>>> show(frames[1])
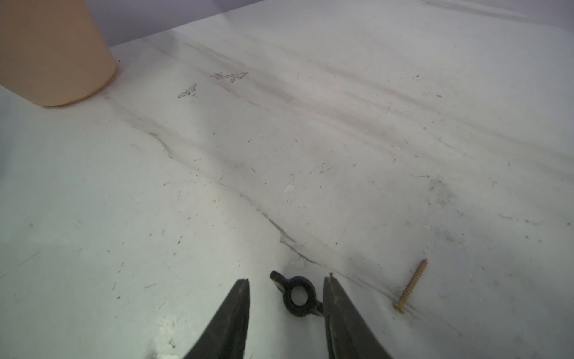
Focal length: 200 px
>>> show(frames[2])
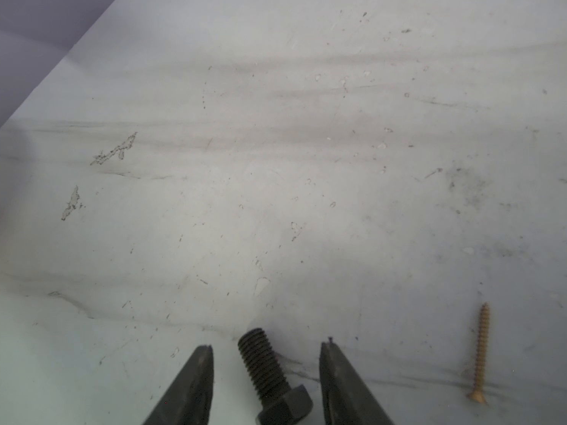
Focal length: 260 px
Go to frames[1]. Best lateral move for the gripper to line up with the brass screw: right.
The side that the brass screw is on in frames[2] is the right.
